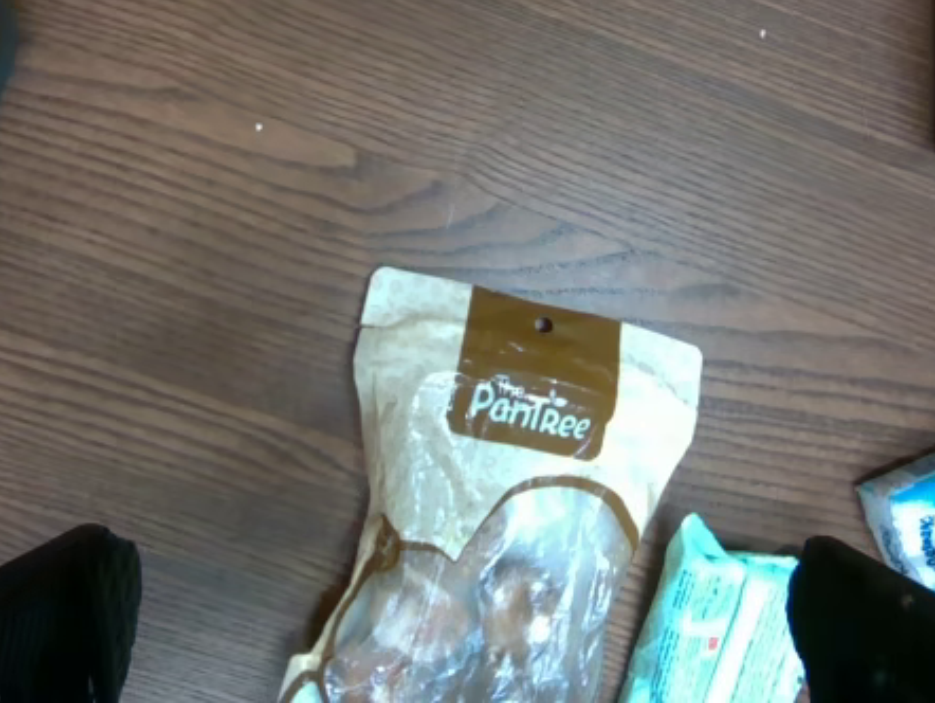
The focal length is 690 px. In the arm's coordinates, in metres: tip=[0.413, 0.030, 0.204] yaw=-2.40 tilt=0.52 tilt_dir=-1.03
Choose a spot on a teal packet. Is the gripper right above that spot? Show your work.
Teal packet: pixel (923, 500)
Where the gripper would land: (401, 430)
Offset right in the picture ≈ 0.230 m
Offset up in the picture ≈ -0.032 m
Picture right, in the arm's axes = (cos(yaw), sin(yaw)) = (cos(-2.40), sin(-2.40)) = (-0.737, -0.675)
Picture up, in the arm's axes = (-sin(yaw), cos(yaw)) = (0.675, -0.737)
Move = offset right × picture right + offset up × picture up = 0.230 × (-0.737, -0.675) + (-0.032) × (0.675, -0.737) = (-0.191, -0.132) m
Goal = tip + move = (0.413, 0.030) + (-0.191, -0.132) = (0.222, -0.102) m
Distance to move = √((-0.191)² + (-0.132)²) = 0.232 m
Lined up (within 0.02 m)? 0.232 ≥ 0.02, so no
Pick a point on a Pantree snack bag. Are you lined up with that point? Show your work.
Pantree snack bag: pixel (527, 397)
Where the gripper would land: (401, 430)
Offset right in the picture ≈ 0.051 m
Offset up in the picture ≈ 0.013 m
Picture right, in the arm's axes = (cos(yaw), sin(yaw)) = (cos(-2.40), sin(-2.40)) = (-0.737, -0.675)
Picture up, in the arm's axes = (-sin(yaw), cos(yaw)) = (0.675, -0.737)
Move = offset right × picture right + offset up × picture up = 0.051 × (-0.737, -0.675) + 0.013 × (0.675, -0.737) = (-0.029, -0.044) m
Goal = tip + move = (0.413, 0.030) + (-0.029, -0.044) = (0.384, -0.014) m
Distance to move = √((-0.029)² + (-0.044)²) = 0.053 m
Lined up (within 0.02 m)? 0.053 ≥ 0.02, so no
